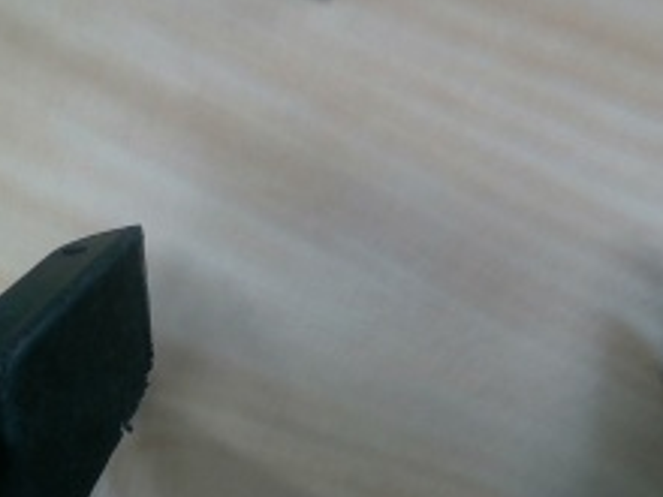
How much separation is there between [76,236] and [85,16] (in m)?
0.054

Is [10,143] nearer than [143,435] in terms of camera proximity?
No

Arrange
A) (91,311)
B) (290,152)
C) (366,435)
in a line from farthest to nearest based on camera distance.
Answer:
(290,152)
(366,435)
(91,311)

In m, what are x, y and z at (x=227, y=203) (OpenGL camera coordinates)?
(-0.018, 0.008, -0.117)

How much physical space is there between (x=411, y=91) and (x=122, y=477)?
0.085 metres

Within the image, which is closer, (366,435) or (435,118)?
(366,435)

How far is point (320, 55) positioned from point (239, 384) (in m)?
0.068

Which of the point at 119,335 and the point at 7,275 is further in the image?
the point at 7,275

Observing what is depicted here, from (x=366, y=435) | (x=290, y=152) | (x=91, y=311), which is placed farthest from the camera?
(x=290, y=152)

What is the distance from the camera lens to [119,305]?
0.267ft

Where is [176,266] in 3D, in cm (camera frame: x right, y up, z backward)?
(-2.6, -0.3, -11.2)

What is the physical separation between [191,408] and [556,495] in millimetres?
55

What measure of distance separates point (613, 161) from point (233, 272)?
71 millimetres

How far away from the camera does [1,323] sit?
0.065 meters

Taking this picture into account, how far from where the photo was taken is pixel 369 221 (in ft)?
0.376

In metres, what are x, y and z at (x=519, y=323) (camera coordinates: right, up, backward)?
(0.030, -0.012, -0.105)

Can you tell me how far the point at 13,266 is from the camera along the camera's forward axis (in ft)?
0.370

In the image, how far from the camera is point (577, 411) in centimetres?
9.9

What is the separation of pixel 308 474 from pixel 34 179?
0.073 meters

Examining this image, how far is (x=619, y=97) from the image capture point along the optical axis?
125mm

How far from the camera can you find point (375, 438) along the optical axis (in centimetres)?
9.8

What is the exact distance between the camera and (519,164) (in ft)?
0.390

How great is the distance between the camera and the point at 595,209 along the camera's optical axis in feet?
0.374
